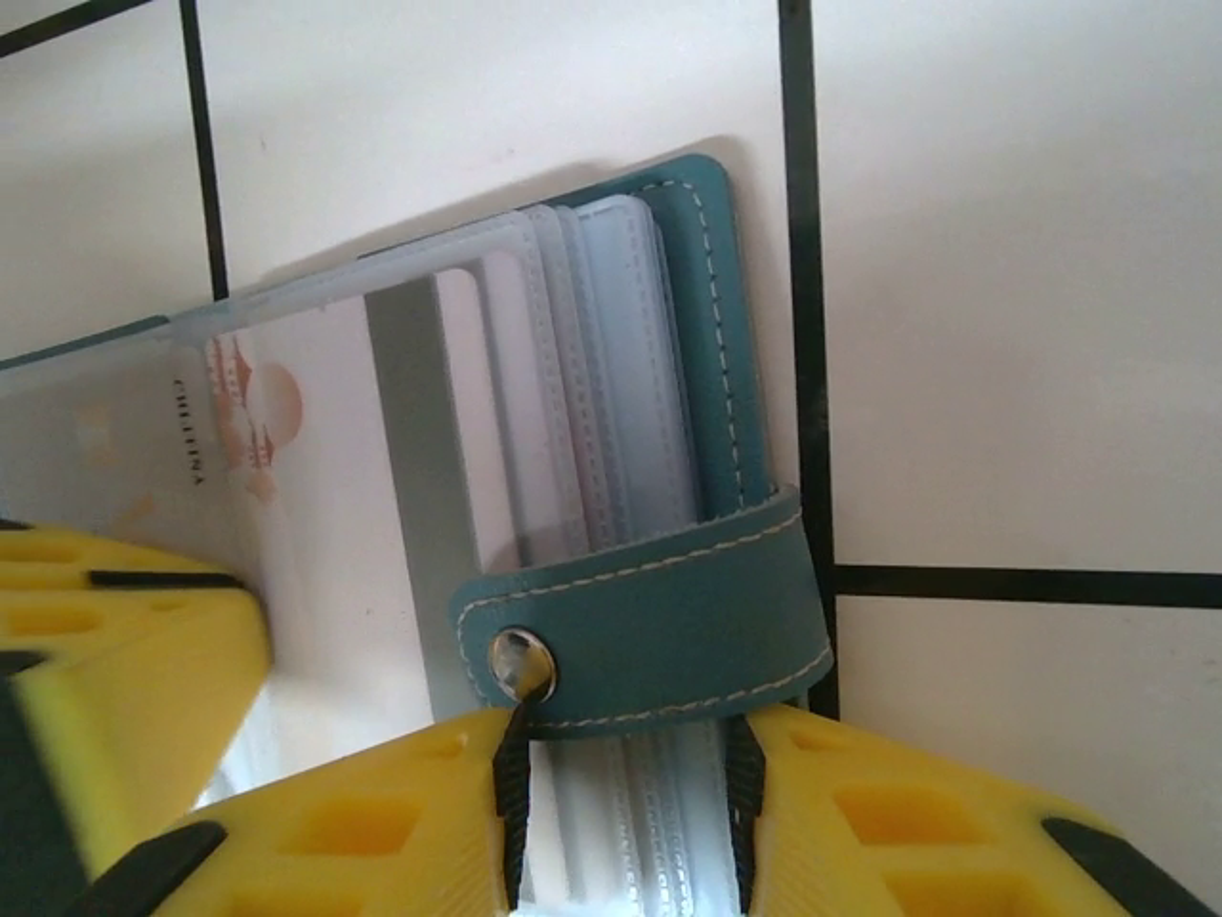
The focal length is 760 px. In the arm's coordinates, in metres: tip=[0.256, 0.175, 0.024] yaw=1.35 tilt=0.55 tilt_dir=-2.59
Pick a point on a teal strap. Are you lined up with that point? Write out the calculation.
Teal strap: pixel (650, 612)
Going straight down, the gripper lands at: (638, 732)
Offset right in the image ≈ 0.006 m
Offset up in the image ≈ 0.020 m
Image right, in the arm's axes = (cos(yaw), sin(yaw)) = (cos(1.35), sin(1.35)) = (0.219, 0.976)
Image up, in the arm's axes = (-sin(yaw), cos(yaw)) = (-0.976, 0.219)
Move = offset right * image right + offset up * image up = 0.006 * (0.219, 0.976) + 0.020 * (-0.976, 0.219) = (-0.018, 0.010) m
New position = tip + move = (0.256, 0.175) + (-0.018, 0.010) = (0.238, 0.185) m
Length of the move = sqrt((-0.018)^2 + 0.010^2) = 0.021 m
Lined up (within 0.02 m)? 0.021 >= 0.02, so no
